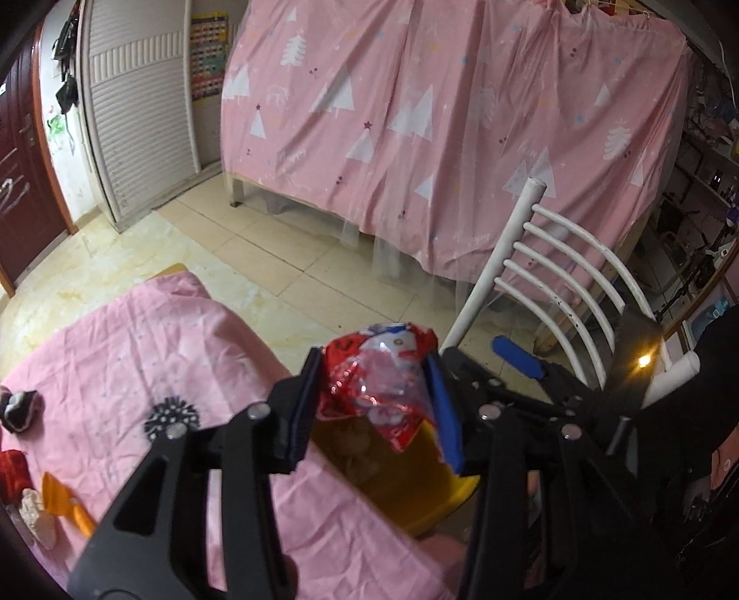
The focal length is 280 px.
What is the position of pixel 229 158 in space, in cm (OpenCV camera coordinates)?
(-82.7, -77.0, 135.6)

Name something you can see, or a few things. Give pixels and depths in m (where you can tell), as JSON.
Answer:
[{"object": "black hair tie", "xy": [171, 418]}, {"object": "yellow bin", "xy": [416, 485]}, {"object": "pink curtain", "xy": [439, 116], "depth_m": 0.866}, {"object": "white slatted chair", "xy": [545, 263], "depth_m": 0.370}]

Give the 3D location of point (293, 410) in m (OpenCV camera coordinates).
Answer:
(-0.024, 0.035, 0.078)

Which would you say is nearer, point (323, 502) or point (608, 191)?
point (323, 502)

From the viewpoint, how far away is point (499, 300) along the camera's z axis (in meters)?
1.239

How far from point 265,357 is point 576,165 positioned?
1112 millimetres

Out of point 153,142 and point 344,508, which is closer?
point 344,508

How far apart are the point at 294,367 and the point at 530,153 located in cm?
119.7

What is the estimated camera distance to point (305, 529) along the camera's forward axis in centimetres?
13.1

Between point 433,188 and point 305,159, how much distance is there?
608mm

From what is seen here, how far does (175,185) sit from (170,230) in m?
0.492

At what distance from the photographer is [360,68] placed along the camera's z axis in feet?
2.877

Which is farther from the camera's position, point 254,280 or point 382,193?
point 254,280

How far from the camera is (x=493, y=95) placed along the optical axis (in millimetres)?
780

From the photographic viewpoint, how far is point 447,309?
1.292 m

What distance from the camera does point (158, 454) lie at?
0.167 ft

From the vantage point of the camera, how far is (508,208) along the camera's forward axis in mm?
964

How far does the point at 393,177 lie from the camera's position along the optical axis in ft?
3.461
